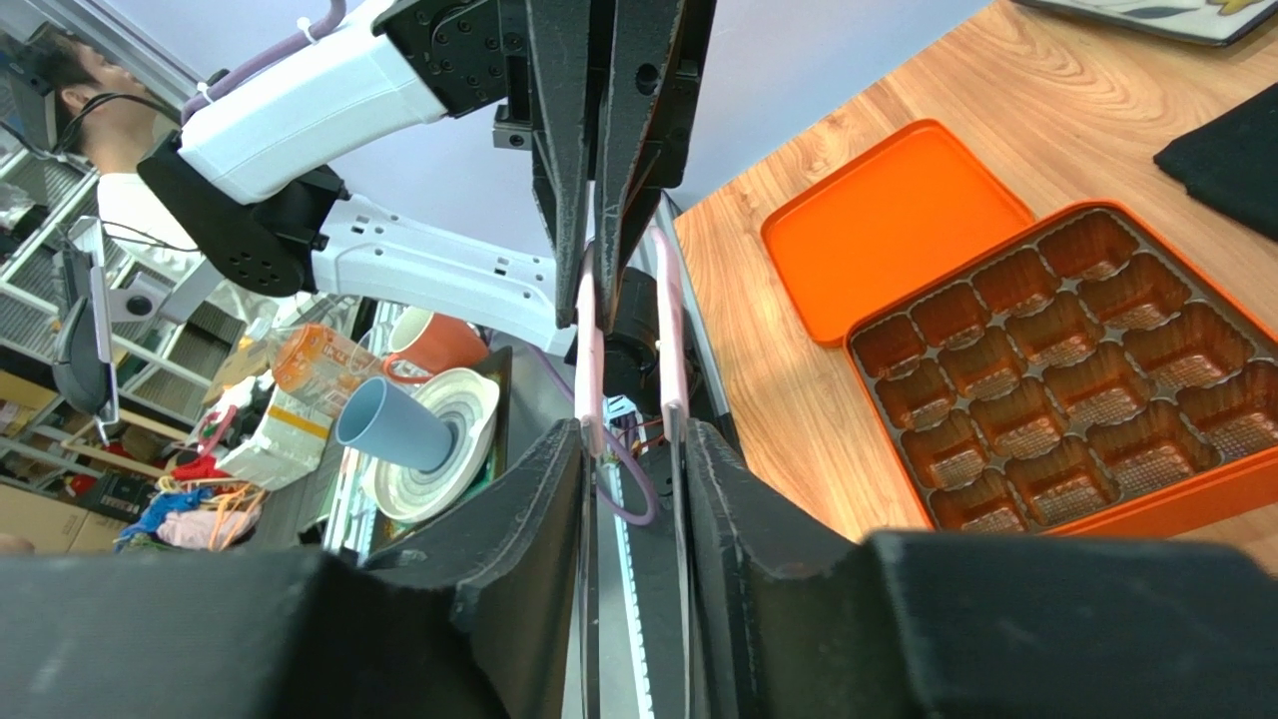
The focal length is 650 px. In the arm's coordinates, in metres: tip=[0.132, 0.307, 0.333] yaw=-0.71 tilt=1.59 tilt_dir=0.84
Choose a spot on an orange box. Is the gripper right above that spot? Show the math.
Orange box: pixel (1062, 362)
Spot straight below the gripper: (963, 706)
Offset right in the image ≈ 0.116 m
Offset up in the image ≈ 0.154 m
Image right, in the arm's axes = (cos(yaw), sin(yaw)) = (cos(-0.71), sin(-0.71)) = (0.758, -0.652)
Image up, in the arm's axes = (-sin(yaw), cos(yaw)) = (0.652, 0.758)
Move = offset right · image right + offset up · image up = 0.116 · (0.758, -0.652) + 0.154 · (0.652, 0.758) = (0.188, 0.041) m
Goal = tip + move = (0.132, 0.307) + (0.188, 0.041) = (0.320, 0.348) m
Distance to move = √(0.188² + 0.041²) = 0.192 m
Lined up (within 0.02 m)? 0.192 ≥ 0.02, so no
